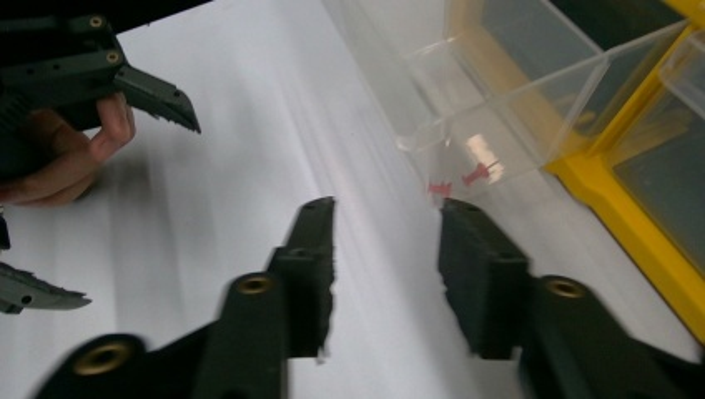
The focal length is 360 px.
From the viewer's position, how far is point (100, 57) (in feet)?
0.56

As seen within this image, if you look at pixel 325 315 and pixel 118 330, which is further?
pixel 118 330

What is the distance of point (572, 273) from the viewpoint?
0.636 ft

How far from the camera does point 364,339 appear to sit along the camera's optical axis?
19.4cm

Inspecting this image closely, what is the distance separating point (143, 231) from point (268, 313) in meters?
0.22

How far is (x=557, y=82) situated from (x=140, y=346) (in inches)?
5.81

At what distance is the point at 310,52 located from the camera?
30.0cm

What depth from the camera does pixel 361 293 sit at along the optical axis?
205 mm

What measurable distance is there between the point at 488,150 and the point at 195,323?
18.6 cm

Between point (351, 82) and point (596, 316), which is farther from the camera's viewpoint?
point (351, 82)

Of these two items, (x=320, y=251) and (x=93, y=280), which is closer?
(x=320, y=251)

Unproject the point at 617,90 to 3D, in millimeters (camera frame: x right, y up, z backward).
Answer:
(110, 45, -149)

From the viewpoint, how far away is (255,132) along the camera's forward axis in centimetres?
27.0

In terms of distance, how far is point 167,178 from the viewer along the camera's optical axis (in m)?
0.26

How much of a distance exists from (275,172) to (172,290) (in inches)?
3.90

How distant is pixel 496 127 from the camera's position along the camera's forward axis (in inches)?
5.66

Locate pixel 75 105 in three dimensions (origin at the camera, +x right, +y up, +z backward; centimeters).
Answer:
(-14.5, 4.9, -18.9)
